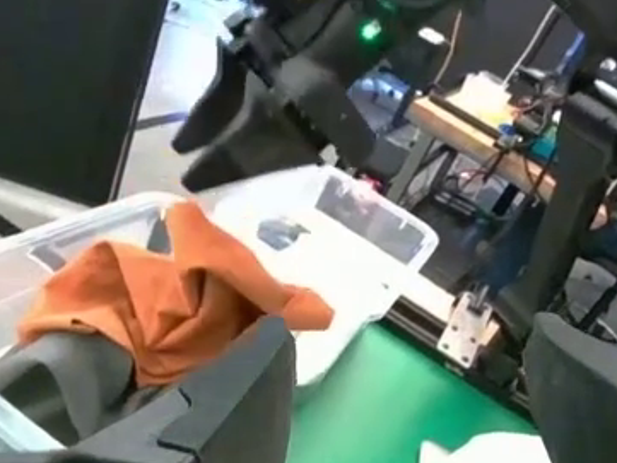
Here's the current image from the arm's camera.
Operator: The point at x=12, y=185 is how far from the camera? (in inches) Leave out the unit.
Robot: 76.5
Operator: Seen from the camera, which is farther off, the point at x=600, y=330 or the point at x=424, y=11?
Robot: point at x=600, y=330
Operator: Find how much deeper the point at x=434, y=187 is than the point at x=219, y=161 in this image. (in inches) Leave out the unit.
Robot: 96.0
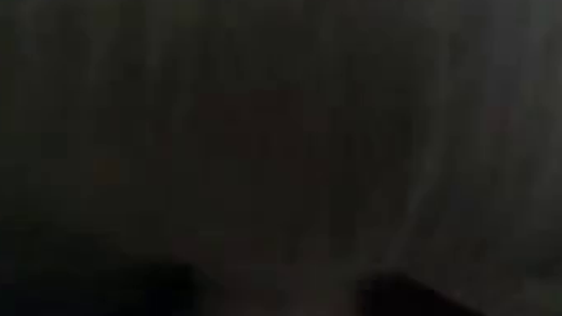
Operator: The point at x=512, y=252 is how far from the camera? (in inches) Leave out the unit.
Robot: 4.3
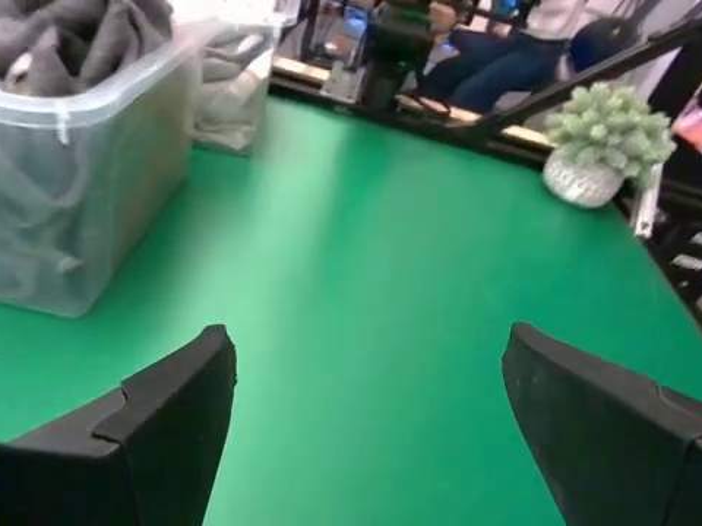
Operator: The point at x=464, y=433 is how far from the camera? (in inches) Leave out the unit.
Robot: 13.7
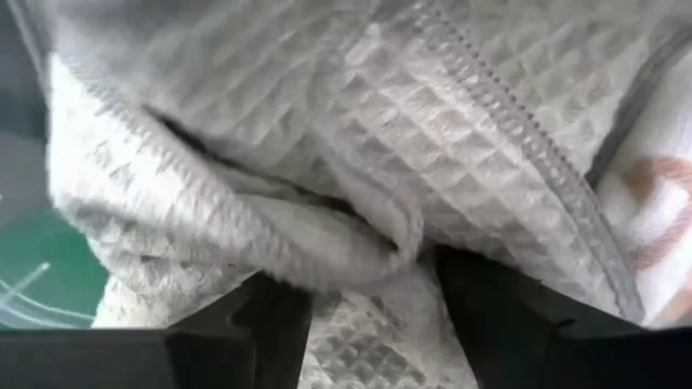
Operator: The point at x=426, y=68 is how far from the camera? (in inches) Leave out the unit.
Robot: 3.1
